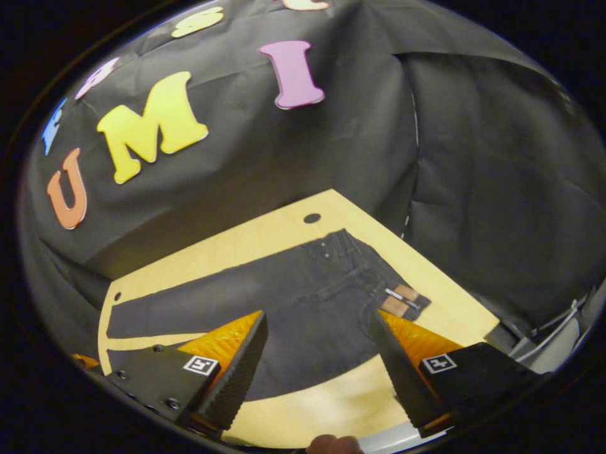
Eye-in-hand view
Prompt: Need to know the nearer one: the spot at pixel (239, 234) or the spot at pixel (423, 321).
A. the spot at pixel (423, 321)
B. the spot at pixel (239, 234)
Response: A. the spot at pixel (423, 321)

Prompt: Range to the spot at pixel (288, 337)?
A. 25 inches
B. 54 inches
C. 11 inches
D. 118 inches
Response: C. 11 inches

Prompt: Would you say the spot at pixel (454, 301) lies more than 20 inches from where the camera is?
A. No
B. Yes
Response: A. No

